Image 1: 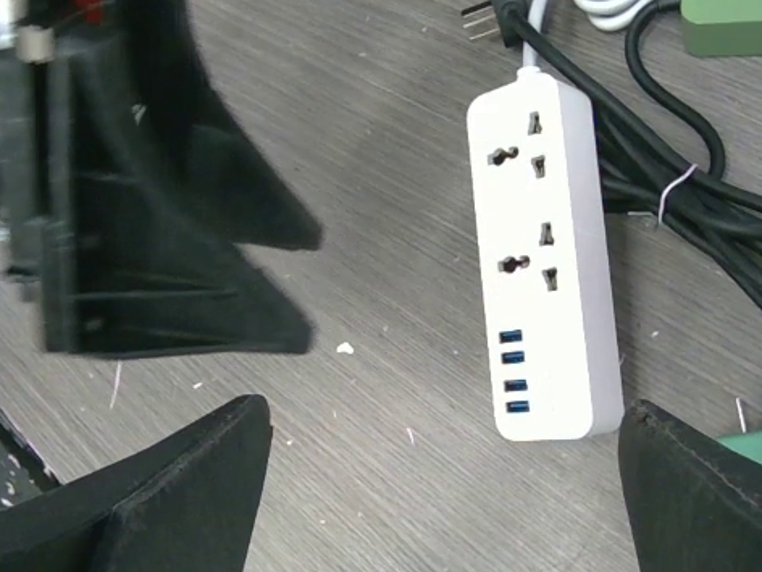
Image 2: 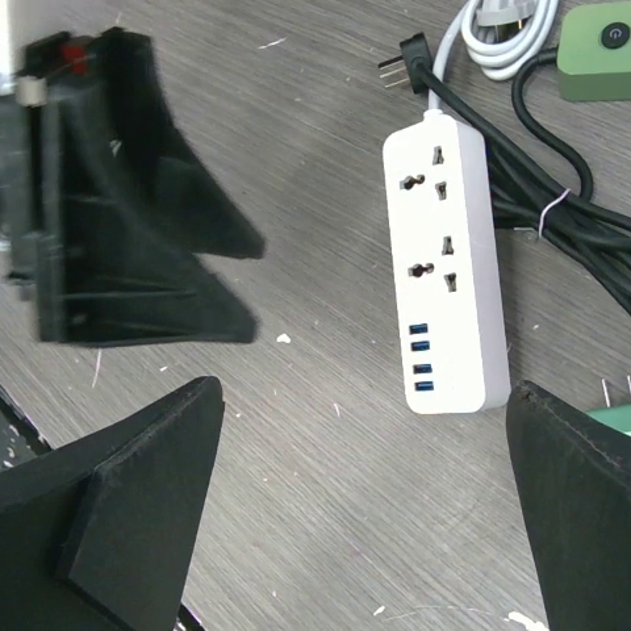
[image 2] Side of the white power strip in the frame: right.
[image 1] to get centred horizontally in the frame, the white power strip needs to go left.
